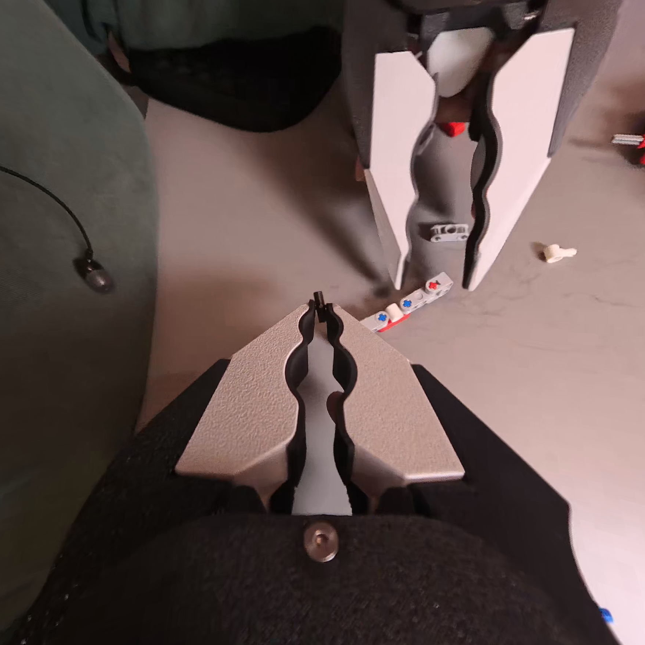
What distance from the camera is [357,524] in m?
0.050

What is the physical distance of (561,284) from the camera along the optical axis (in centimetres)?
17.6

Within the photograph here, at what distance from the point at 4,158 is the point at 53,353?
0.096m

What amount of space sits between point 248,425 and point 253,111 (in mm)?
248

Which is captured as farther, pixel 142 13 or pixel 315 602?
pixel 142 13

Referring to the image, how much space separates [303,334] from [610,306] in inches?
7.06

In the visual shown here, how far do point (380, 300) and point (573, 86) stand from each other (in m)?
0.119

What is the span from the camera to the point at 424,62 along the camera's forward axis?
141 millimetres

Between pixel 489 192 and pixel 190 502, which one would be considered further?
pixel 489 192

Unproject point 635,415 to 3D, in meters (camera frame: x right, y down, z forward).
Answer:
(0.160, 0.048, 0.150)

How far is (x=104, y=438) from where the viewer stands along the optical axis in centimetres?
15.7

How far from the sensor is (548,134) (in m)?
0.124

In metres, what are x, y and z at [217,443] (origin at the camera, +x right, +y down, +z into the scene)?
(-0.025, 0.029, 0.069)

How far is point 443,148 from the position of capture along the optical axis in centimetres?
21.8

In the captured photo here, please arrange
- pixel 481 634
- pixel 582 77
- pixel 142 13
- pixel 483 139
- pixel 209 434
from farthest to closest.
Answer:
pixel 142 13 → pixel 483 139 → pixel 582 77 → pixel 209 434 → pixel 481 634

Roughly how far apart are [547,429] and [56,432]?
0.243 metres

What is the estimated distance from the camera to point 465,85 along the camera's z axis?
152 millimetres

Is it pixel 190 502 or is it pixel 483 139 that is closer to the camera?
pixel 190 502

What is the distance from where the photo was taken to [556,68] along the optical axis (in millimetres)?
116

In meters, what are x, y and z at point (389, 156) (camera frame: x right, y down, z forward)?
(0.030, -0.074, 0.136)

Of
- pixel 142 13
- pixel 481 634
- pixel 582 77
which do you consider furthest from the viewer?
pixel 142 13

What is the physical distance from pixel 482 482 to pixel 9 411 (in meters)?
0.180

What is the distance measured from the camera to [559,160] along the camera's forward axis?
0.204 meters
